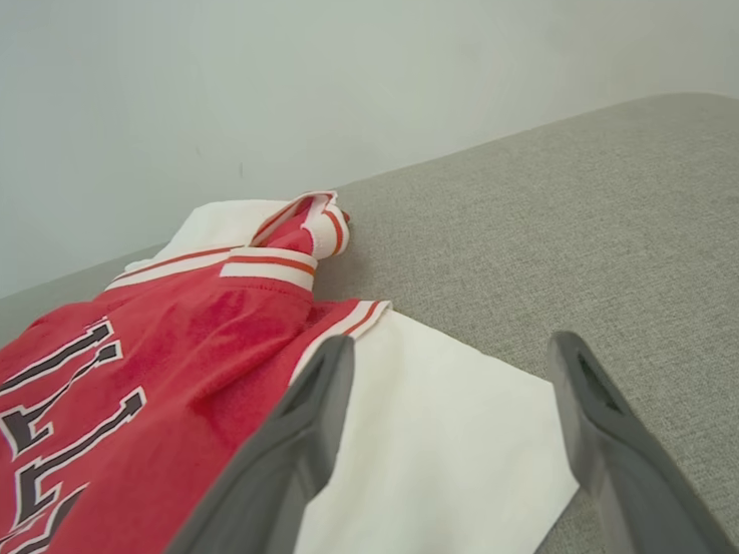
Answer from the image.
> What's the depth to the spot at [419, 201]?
about 14.0 inches
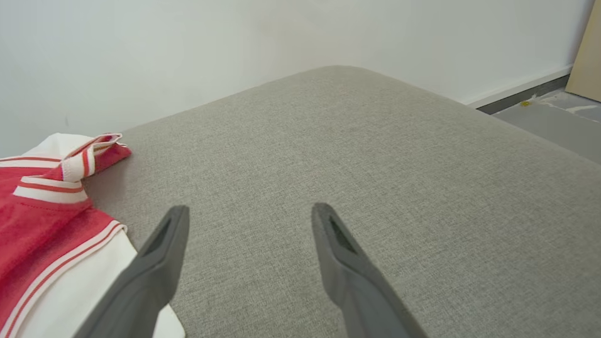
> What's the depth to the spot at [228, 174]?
about 10.3 inches
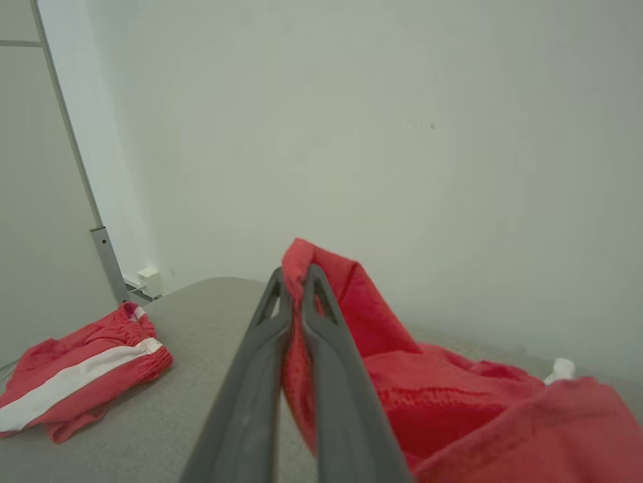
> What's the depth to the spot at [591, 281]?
about 17.1 inches
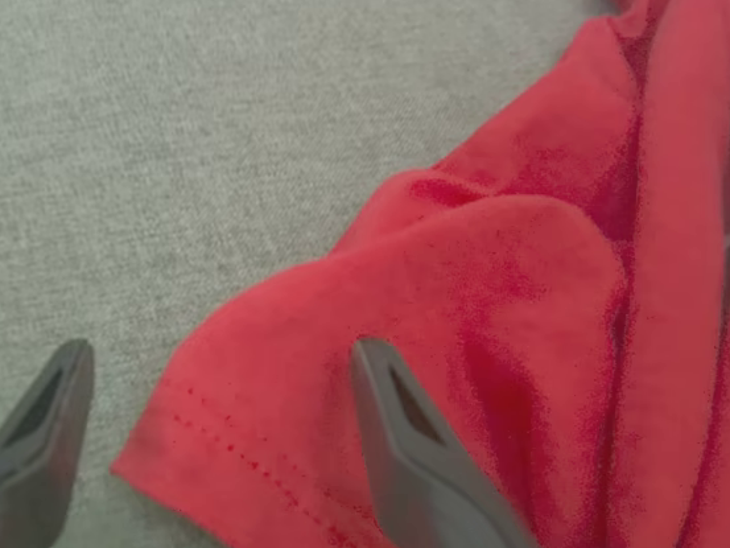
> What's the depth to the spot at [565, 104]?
about 6.3 inches
